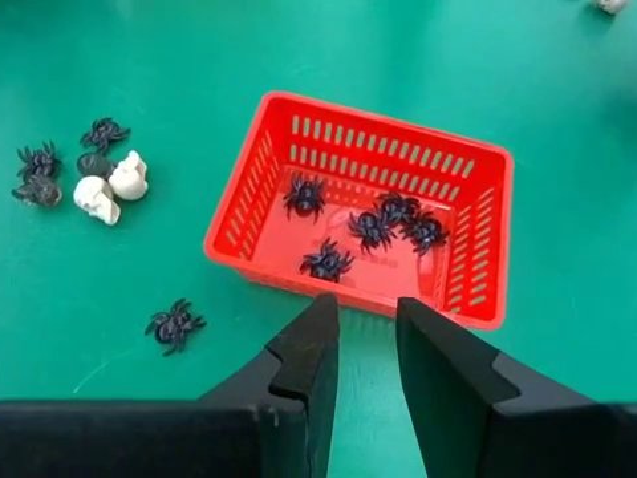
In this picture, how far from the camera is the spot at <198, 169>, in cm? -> I'd estimate 29.9 cm.
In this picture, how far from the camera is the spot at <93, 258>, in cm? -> I'd estimate 26.6 cm.
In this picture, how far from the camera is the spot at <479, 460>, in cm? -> I'd estimate 6.0 cm.
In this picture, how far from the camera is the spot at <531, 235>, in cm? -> I'd estimate 29.7 cm.
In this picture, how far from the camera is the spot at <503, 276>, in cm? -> I'd estimate 21.8 cm.
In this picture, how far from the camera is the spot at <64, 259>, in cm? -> I'd estimate 26.4 cm.
